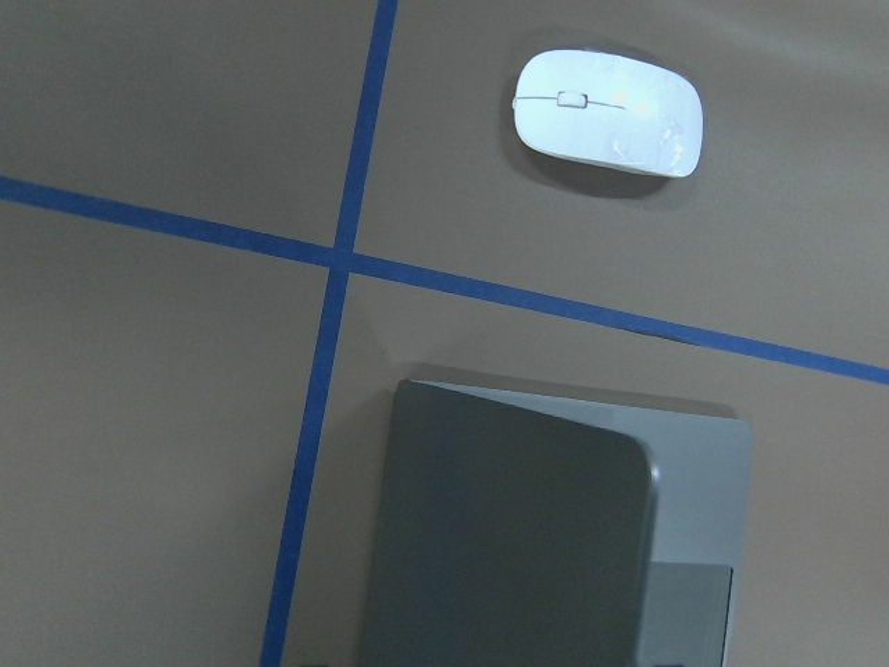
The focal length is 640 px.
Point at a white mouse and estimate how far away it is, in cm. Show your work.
Position in the image: (593, 107)
Opposite edges: (516, 91), (701, 129)
Apparent size = sqrt((701 - 516)**2 + (129 - 91)**2) = 189 px
Real size ~ 10.6 cm
Depth = focal length * real size / apparent size = 640 * 10.6 / 189 = 35.9 cm
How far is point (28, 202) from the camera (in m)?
0.283
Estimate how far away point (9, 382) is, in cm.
28.0
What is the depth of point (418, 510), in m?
0.275
